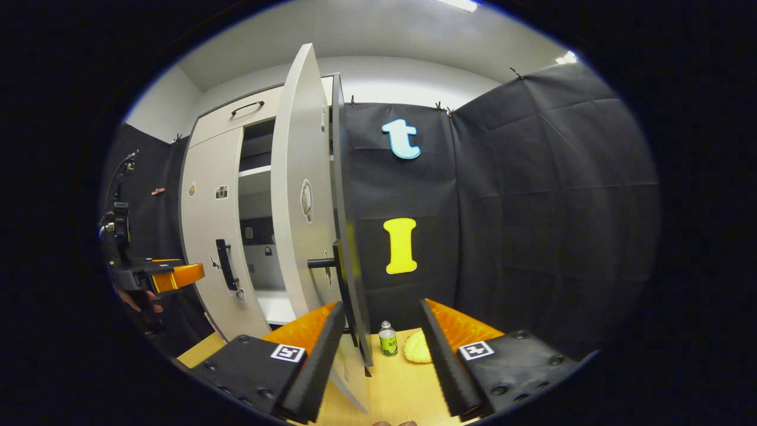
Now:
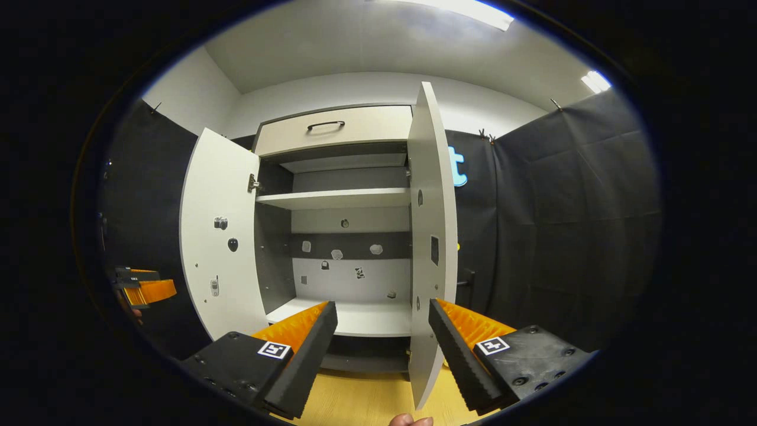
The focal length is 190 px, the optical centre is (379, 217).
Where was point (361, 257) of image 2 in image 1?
hidden
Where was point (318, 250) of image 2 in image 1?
[259, 236]
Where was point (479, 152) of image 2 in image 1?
[435, 124]
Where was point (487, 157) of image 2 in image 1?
[444, 128]
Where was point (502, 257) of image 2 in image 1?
[466, 234]
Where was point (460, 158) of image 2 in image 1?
[412, 131]
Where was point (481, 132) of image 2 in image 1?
[438, 105]
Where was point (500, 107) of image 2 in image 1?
[465, 84]
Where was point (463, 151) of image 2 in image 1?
[417, 123]
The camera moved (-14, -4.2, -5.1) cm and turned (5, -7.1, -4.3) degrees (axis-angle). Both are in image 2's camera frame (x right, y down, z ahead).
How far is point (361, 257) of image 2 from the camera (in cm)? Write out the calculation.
Match in image 1: hidden, so can't triangulate
Depth ≈ 71.2 cm
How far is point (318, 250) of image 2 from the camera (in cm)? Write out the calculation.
Match in image 1: (259, 236)
Lens distortion: too large to triangulate
Depth ≈ 70.4 cm
